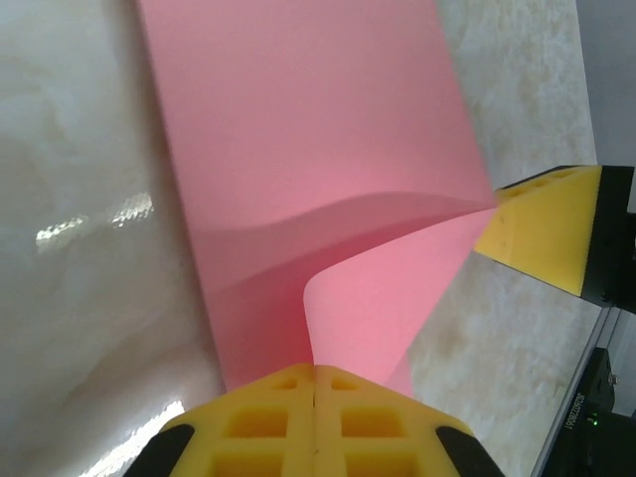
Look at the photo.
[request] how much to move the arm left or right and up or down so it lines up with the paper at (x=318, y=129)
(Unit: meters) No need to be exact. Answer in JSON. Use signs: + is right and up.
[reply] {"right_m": 0.00, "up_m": 0.04}
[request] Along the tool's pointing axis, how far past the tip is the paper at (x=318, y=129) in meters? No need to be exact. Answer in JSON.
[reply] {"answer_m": 0.08}
